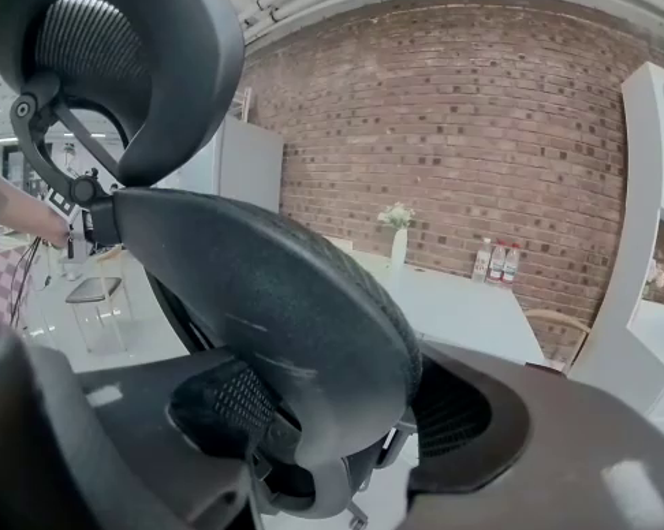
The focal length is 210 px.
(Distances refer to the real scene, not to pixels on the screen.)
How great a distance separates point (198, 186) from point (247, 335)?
1447 mm

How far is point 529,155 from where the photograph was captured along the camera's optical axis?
0.678m

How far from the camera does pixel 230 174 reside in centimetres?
112.4

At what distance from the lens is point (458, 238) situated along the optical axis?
99.0 cm

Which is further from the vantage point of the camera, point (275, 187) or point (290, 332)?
point (275, 187)

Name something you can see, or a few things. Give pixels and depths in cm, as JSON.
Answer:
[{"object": "backrest", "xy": [279, 298], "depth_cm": 6.1}]

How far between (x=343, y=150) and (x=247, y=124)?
64.3 cm

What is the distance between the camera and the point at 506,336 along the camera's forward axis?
0.514 m

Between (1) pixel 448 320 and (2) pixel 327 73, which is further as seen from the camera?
(2) pixel 327 73

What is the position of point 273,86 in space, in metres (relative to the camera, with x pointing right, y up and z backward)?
(-0.540, 1.534, -1.402)

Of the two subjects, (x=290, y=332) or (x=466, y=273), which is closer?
(x=290, y=332)

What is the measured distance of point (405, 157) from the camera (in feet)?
3.382

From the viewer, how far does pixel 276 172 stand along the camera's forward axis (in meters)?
1.436

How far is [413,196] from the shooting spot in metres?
1.064

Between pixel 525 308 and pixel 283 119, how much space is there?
2.112m

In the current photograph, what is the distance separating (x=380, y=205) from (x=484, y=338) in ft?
2.954

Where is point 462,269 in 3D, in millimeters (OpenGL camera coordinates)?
(712, -39, -1013)

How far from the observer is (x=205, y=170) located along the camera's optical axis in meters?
1.071
